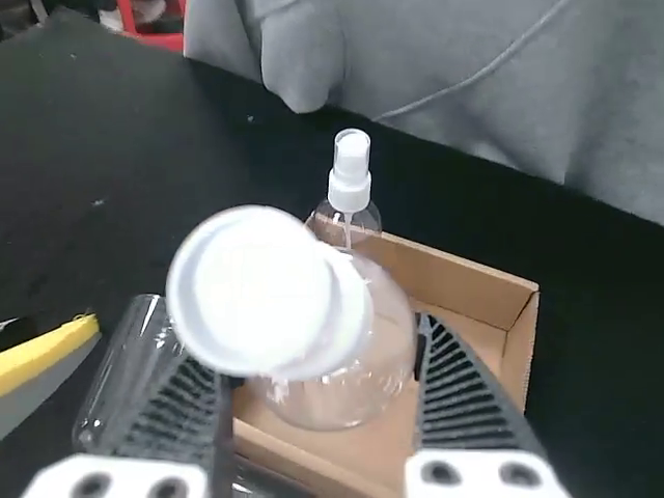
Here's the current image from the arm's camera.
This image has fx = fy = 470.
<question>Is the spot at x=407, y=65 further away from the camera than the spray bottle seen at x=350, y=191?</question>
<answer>Yep</answer>
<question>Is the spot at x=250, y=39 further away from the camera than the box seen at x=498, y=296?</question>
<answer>Yep</answer>
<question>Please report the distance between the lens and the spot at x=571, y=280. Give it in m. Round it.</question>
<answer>About 0.35 meters from the camera.</answer>
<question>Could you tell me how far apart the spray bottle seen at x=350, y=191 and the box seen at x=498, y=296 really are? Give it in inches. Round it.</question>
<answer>About 5 inches, straight-line.</answer>
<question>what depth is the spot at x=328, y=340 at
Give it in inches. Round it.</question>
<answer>3 inches.</answer>
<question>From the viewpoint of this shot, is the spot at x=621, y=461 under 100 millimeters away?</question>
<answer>Nope</answer>
